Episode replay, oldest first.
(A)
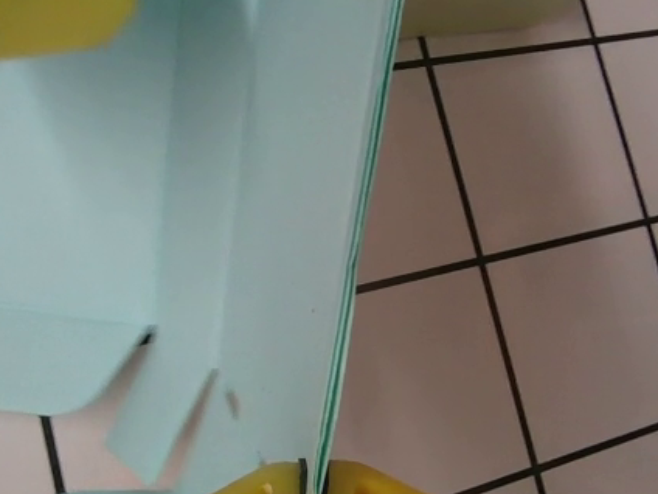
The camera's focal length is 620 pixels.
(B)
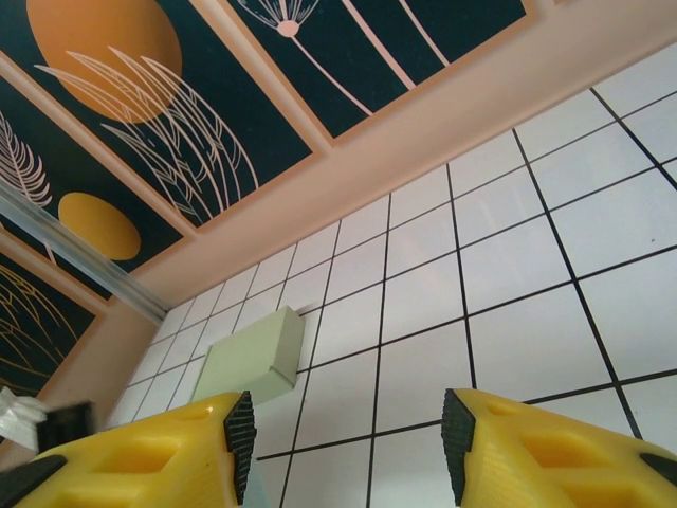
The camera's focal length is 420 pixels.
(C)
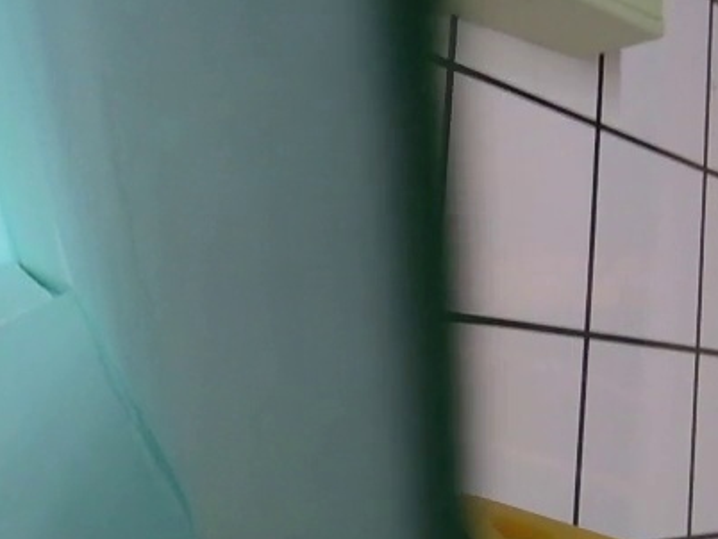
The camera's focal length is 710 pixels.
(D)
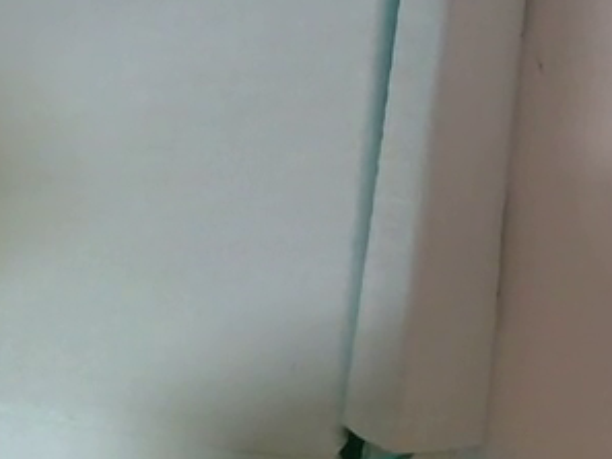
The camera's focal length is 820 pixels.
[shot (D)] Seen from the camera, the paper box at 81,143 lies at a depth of 11.1 centimetres.
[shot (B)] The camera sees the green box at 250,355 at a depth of 52.5 centimetres.
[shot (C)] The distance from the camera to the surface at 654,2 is 30.8 centimetres.
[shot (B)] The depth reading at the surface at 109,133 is 72.1 centimetres.
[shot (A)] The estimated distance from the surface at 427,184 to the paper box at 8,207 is 18.0 centimetres.
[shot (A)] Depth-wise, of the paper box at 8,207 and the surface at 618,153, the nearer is the paper box at 8,207.
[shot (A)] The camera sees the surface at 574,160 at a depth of 31.8 centimetres.
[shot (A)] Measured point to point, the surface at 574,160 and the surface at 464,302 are 9.8 centimetres apart.
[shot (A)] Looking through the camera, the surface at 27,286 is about 22.5 centimetres away.
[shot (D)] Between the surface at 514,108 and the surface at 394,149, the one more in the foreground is the surface at 394,149.
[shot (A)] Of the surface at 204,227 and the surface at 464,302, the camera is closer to the surface at 204,227.
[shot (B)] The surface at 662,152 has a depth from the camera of 38.7 centimetres.
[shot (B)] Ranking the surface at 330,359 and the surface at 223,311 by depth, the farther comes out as the surface at 223,311.
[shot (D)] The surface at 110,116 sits 10.9 centimetres from the camera.
